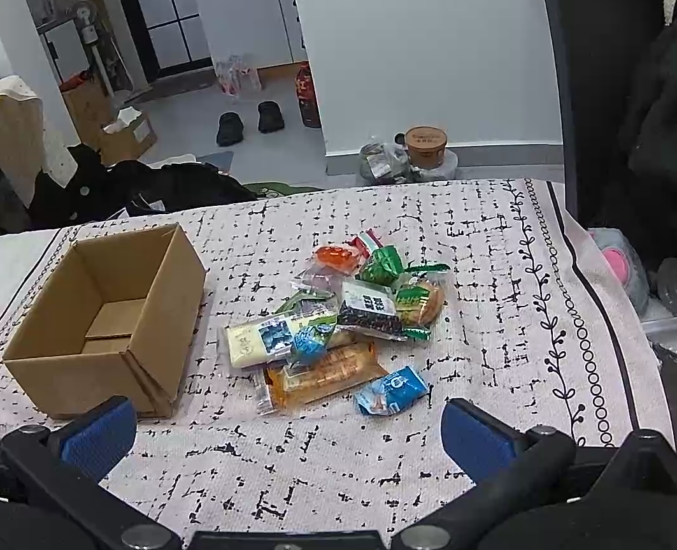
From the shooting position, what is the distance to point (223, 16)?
7.849 feet

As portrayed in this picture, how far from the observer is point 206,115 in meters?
2.371

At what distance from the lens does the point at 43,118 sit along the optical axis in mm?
1028

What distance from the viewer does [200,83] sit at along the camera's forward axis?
2868 mm

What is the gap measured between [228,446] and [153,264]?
0.921ft

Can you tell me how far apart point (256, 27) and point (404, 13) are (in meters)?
1.470

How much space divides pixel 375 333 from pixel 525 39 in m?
1.295

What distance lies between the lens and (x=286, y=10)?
2363mm

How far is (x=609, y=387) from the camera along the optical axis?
35.2cm

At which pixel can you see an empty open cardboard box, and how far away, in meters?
[112,320], 0.540 meters

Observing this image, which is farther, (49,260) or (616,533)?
(49,260)

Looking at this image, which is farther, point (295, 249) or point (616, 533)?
point (295, 249)

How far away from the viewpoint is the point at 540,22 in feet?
4.080

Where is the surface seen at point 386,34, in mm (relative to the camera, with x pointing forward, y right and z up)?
(1339, 165, 741)

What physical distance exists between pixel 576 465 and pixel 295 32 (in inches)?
109.23

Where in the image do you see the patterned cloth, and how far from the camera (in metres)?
(484, 260), 0.512 metres

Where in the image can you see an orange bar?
(325, 373)

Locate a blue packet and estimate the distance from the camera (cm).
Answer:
[392, 389], 39.5 cm

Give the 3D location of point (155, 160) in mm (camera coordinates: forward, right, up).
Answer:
(2038, -833, 533)

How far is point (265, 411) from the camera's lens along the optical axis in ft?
1.354

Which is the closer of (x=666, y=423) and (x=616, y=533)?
(x=616, y=533)
